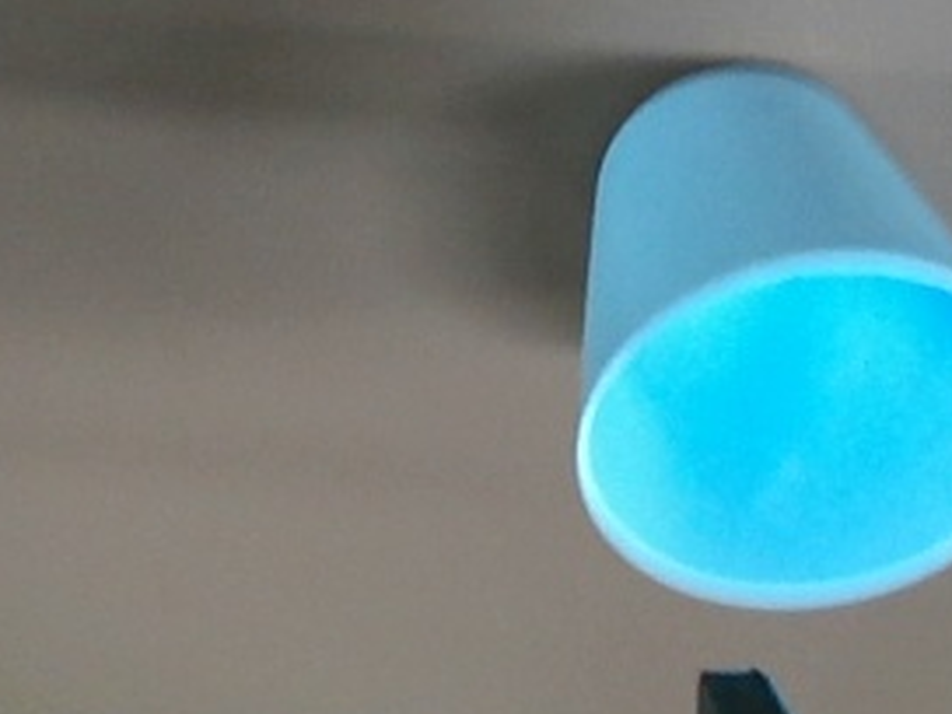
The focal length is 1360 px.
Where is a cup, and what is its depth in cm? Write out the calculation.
Pixel: (817, 418)
Edges: (804, 606), (834, 96)
Size in the image = √((834 − 804)² + (606 − 96)²) = 511 px
Physical size ≈ 9.8 cm
Depth = focal length × physical size ÷ size in the image = 1360 × 9.8 ÷ 511 = 26.1 cm
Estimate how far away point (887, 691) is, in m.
0.382
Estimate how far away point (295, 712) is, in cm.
40.0
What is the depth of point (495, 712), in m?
0.395
